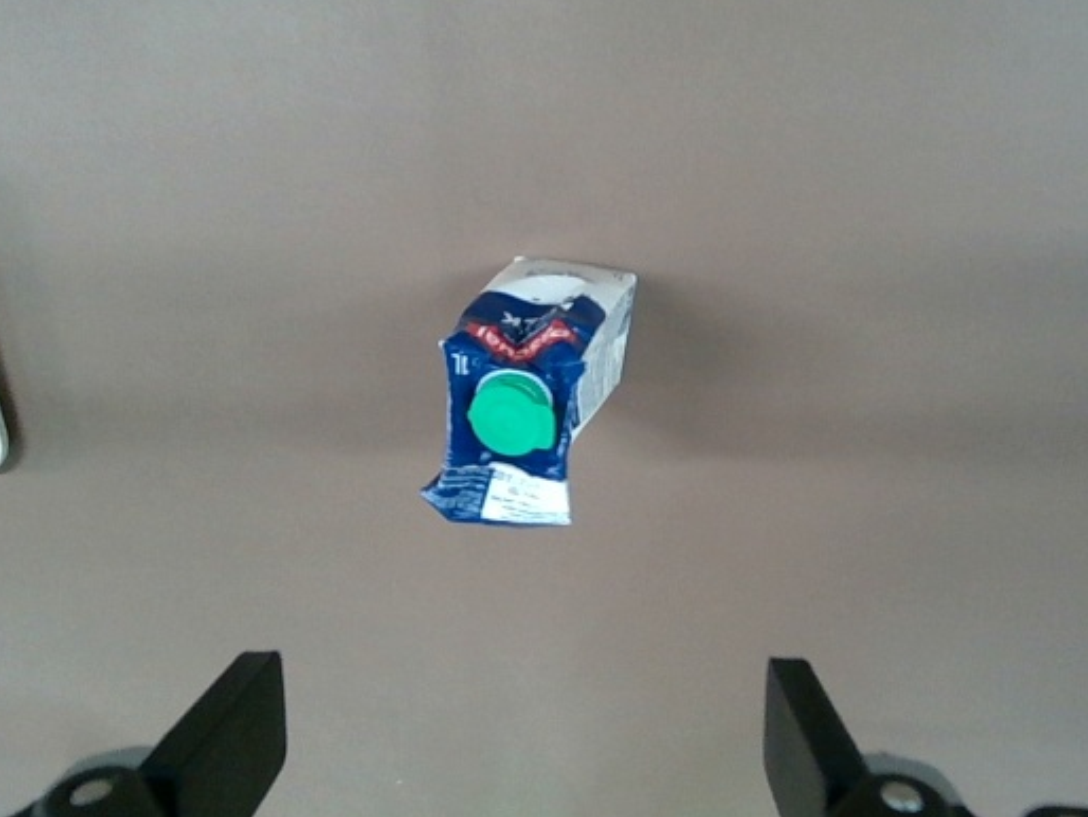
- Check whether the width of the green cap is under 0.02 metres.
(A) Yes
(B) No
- (B) No
